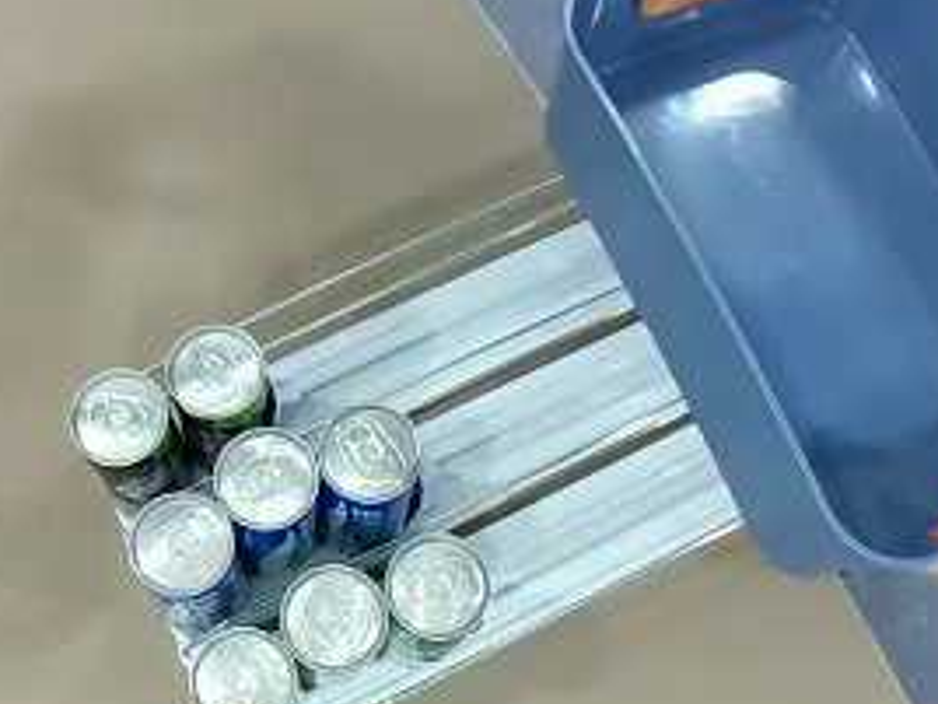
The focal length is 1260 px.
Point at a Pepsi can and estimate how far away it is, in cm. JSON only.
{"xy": [372, 457], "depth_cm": 61.8}
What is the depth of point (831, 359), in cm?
58.3
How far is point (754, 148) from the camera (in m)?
0.613
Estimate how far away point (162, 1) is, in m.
0.853
